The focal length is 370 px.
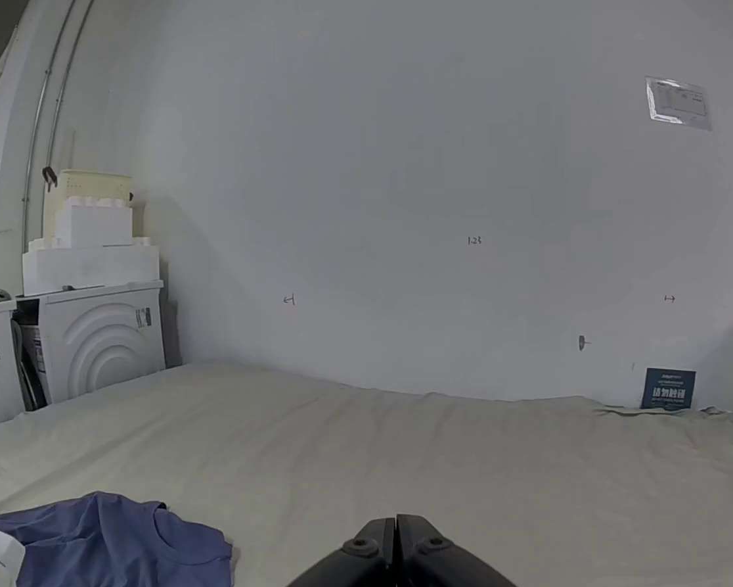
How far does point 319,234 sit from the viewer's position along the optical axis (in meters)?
1.271

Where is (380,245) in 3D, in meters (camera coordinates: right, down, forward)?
(0.043, -0.154, 1.187)

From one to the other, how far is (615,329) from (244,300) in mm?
1295

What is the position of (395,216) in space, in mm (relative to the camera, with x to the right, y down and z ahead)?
(89, -244, 1166)

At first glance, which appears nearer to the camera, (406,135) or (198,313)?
(406,135)

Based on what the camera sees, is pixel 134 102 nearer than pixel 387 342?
No

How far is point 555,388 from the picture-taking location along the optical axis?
988mm

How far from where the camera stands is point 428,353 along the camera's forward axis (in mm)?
1139

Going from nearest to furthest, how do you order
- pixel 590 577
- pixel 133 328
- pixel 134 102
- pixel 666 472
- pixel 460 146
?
1. pixel 590 577
2. pixel 666 472
3. pixel 460 146
4. pixel 133 328
5. pixel 134 102

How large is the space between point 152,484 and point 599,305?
46.08 inches

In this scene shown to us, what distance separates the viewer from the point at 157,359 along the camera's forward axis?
139.7 centimetres

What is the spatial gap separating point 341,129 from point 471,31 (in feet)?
1.840

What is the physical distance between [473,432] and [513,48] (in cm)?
115.9

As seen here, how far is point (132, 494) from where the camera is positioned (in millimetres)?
484

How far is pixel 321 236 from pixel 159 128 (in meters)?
1.144

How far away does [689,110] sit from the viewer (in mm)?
786

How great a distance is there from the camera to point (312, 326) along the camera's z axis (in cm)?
129.4

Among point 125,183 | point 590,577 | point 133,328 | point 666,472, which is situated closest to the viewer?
point 590,577

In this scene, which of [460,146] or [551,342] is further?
[460,146]

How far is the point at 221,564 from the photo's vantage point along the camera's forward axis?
35.1cm

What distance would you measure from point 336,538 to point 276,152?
1.279 metres

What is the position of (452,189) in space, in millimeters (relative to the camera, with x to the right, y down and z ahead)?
(254, -321, 1095)

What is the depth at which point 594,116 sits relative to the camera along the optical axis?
3.004 ft
